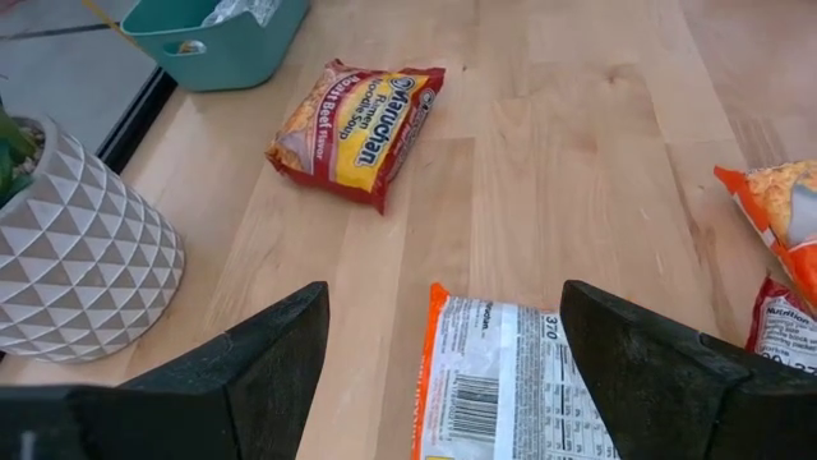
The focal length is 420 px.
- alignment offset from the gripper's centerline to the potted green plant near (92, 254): Left 0.200 meters / down 0.039 meters.
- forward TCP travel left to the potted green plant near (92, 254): 0.127 meters.
